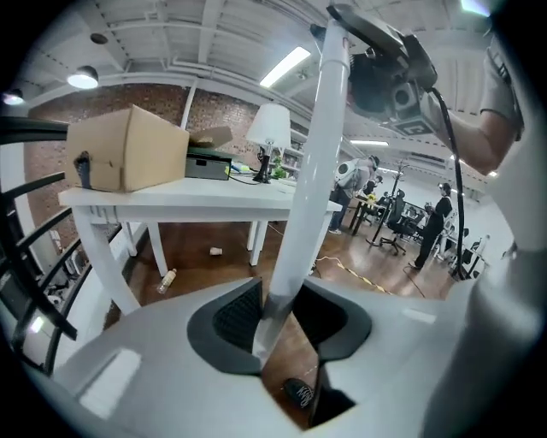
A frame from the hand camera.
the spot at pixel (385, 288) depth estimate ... 1.08 meters
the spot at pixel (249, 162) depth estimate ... 3.12 meters
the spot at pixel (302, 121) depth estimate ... 3.33 meters
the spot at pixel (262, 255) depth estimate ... 1.30 meters
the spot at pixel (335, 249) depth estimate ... 1.77 meters
